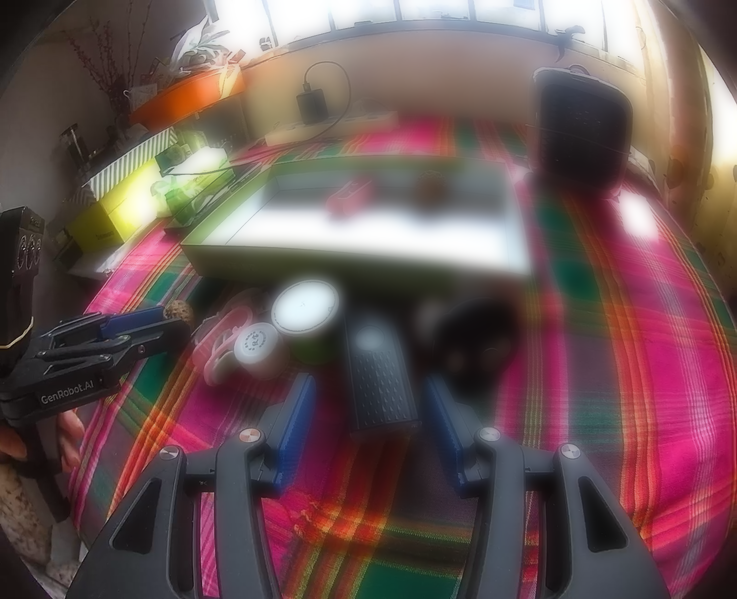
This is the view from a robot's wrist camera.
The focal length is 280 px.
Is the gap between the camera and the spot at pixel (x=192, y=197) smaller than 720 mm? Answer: Yep
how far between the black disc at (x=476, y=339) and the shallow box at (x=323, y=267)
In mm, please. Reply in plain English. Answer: The distance is about 90 mm.
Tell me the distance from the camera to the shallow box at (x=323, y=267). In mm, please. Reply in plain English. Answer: Depth: 156 mm.
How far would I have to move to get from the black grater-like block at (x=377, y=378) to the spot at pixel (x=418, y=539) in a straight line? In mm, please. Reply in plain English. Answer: Around 71 mm, point to point.
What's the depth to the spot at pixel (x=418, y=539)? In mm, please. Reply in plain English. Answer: 84 mm.
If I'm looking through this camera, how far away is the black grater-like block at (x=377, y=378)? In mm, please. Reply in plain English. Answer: Approximately 112 mm.
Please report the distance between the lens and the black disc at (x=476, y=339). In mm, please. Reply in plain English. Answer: The depth is 118 mm.
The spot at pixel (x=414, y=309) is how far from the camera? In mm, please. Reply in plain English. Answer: 155 mm from the camera.
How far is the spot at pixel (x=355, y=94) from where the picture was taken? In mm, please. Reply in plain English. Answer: Estimated at 464 mm.
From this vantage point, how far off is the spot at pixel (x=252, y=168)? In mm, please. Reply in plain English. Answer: It's about 345 mm away.
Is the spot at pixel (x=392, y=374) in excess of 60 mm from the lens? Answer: Yep
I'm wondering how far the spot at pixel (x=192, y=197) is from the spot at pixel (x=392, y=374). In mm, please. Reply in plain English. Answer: Estimated: 402 mm.
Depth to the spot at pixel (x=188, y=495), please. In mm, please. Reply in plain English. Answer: Maybe 56 mm.
